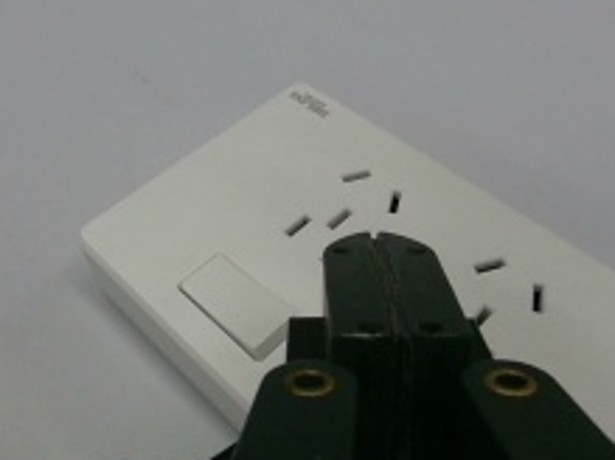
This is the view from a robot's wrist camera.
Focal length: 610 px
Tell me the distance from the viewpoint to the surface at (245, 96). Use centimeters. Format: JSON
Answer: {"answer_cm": 22.8}
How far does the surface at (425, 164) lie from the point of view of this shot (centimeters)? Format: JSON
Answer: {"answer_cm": 17.0}
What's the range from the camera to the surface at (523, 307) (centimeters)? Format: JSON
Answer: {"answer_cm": 14.1}
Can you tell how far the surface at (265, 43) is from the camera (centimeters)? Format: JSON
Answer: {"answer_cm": 24.7}
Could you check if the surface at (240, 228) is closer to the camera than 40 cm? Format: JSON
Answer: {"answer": true}
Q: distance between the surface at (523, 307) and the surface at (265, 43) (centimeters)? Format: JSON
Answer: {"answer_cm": 15.7}
